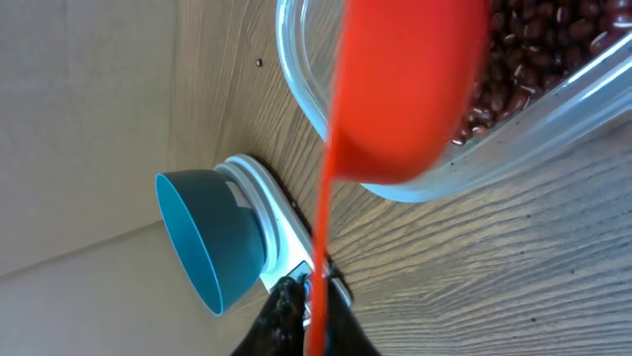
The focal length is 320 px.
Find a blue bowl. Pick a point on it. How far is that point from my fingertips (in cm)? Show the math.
Where the fingertips would meet: at (312, 294), depth ≈ 9.5 cm
Blue bowl: at (213, 230), depth ≈ 28.9 cm
Ahead = object depth − fingertip depth = 28.9 − 9.5 = 19.4 cm
Right of the fingertips ≈ -9.0 cm
Down from the fingertips ≈ 1.4 cm
Total distance = √(ahead² + right² + down²) = √(19.4² + (-9.0)² + 1.4²) = 21.4 cm
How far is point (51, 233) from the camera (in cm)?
76.5
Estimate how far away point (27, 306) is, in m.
0.81
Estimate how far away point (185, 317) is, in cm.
98.7
